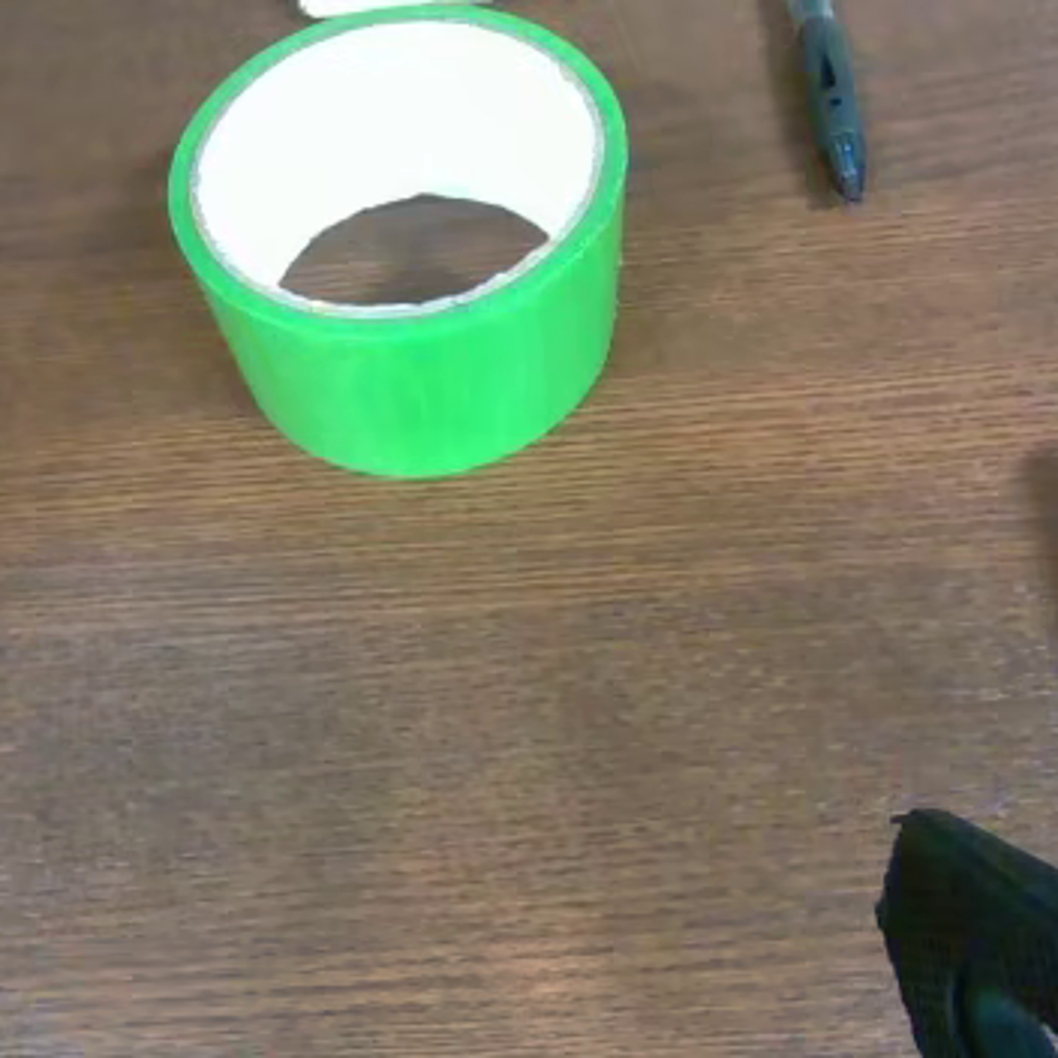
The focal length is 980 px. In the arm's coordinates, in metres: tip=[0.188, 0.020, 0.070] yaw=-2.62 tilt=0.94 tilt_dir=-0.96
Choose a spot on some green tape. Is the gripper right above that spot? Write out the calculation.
Green tape: at (410, 392)
Spot straight below the gripper: (477, 936)
Error right in the image ≈ -0.008 m
Error up in the image ≈ 0.092 m
Image right, in the arm's axes = (cos(yaw), sin(yaw)) = (cos(-2.62), sin(-2.62)) = (-0.867, -0.498)
Image up, in the arm's axes = (-sin(yaw), cos(yaw)) = (0.498, -0.867)
Move = error right × image right + error up × image up = -0.008 × (-0.867, -0.498) + 0.092 × (0.498, -0.867) = (0.053, -0.076) m
New position = tip + move = (0.188, 0.020) + (0.053, -0.076) = (0.241, -0.056) m
Length of the move = √(0.053² + (-0.076)²) = 0.093 m
Lined up (within 0.02 m)? 0.093 ≥ 0.02, so no
